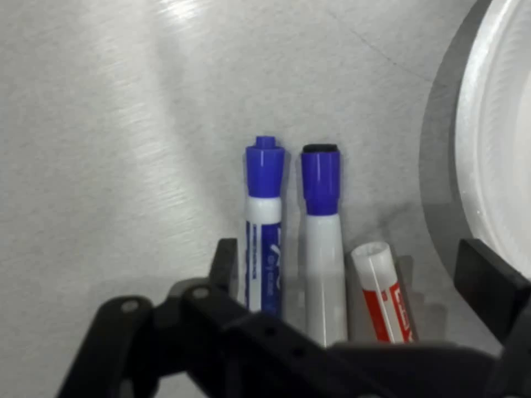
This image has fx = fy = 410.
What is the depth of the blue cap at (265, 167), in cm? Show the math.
True size ≈ 2.9 cm
Opposite edges: (265, 136), (265, 197)
Size in pixels = 197 − 136 = 61 px
Depth = focal length × true size / size in pixels = 410 × 2.9 / 61 = 19.5 cm
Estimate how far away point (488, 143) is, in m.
0.17
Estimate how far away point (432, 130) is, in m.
0.19
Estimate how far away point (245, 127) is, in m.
0.20
